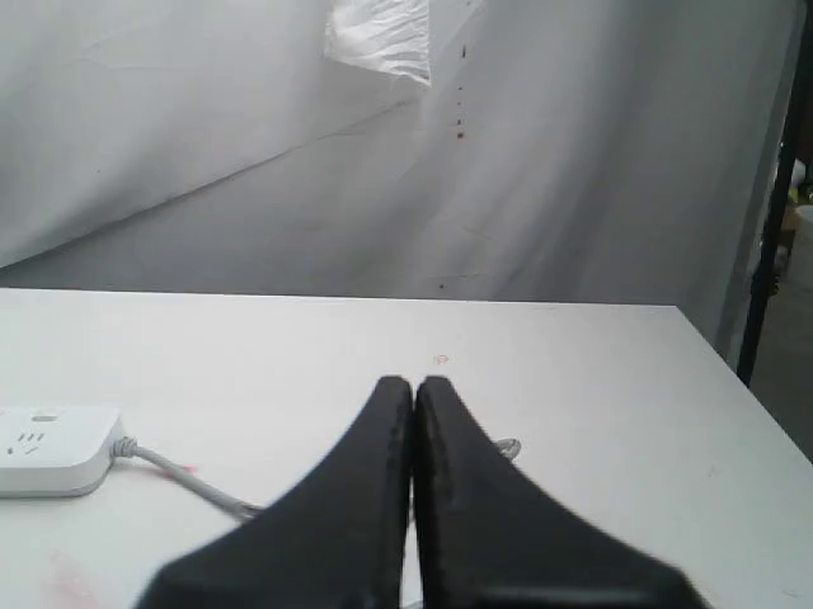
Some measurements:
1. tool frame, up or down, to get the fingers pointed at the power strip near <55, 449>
down
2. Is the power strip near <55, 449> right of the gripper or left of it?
left
